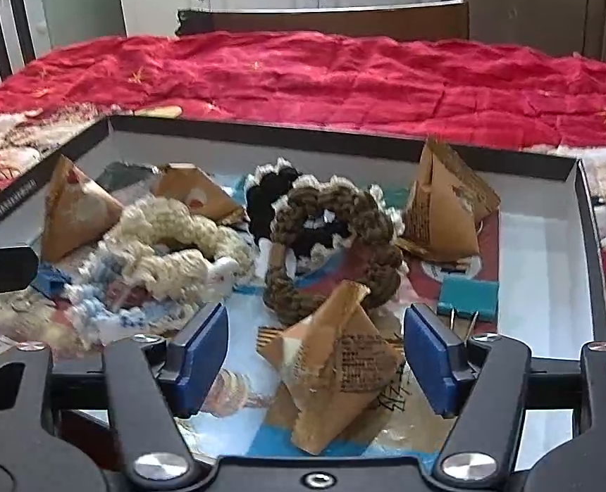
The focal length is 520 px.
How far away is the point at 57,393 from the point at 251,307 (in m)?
0.16

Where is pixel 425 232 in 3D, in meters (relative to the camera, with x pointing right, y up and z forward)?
(0.058, 0.006, 0.245)

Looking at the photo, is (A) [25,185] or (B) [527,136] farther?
(B) [527,136]

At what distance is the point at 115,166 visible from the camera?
0.36 meters

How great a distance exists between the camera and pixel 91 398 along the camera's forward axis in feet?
0.28

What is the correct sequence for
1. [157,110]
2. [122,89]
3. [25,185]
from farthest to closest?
[122,89], [157,110], [25,185]

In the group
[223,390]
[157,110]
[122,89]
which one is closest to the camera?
[223,390]

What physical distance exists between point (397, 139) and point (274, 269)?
0.11 meters

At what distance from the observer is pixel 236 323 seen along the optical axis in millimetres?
235

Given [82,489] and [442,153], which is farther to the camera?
[442,153]

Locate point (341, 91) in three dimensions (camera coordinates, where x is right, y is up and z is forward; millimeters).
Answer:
(34, 136, 449)

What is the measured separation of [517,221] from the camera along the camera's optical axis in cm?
27.1

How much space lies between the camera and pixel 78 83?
0.53 metres

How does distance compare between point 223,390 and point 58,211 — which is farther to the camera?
point 58,211

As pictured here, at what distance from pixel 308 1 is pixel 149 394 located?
1853mm

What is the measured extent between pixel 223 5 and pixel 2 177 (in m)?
1.68

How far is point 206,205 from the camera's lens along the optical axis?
0.937 ft

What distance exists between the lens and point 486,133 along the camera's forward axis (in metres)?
0.37

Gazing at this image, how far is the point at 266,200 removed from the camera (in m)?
0.27

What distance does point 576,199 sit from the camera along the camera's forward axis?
0.830ft

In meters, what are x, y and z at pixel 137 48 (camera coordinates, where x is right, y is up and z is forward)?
(-0.204, 0.236, 0.586)

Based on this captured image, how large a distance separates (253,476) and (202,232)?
20.9 centimetres

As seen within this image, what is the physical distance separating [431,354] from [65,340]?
18.9cm
